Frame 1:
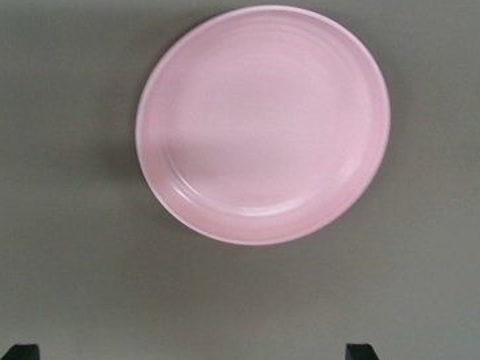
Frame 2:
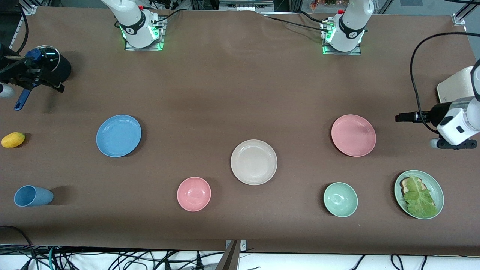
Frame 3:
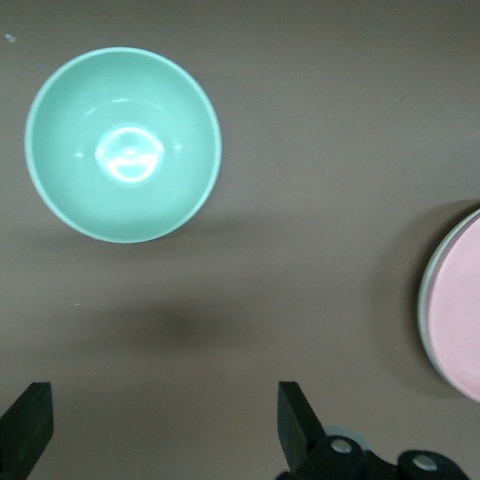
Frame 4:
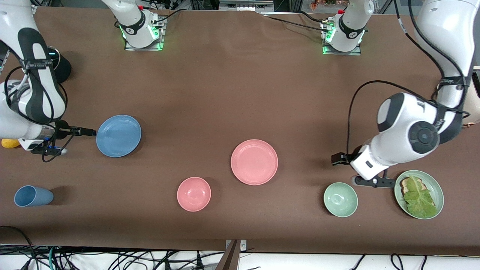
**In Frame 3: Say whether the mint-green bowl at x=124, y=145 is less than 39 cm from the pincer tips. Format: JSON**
{"estimate": true}

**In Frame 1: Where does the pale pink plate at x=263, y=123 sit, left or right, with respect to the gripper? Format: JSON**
{"estimate": "right"}

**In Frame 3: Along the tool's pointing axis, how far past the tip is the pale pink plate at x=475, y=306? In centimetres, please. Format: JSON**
{"estimate_cm": 19.2}

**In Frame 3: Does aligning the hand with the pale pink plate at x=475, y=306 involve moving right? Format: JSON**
{"estimate": true}

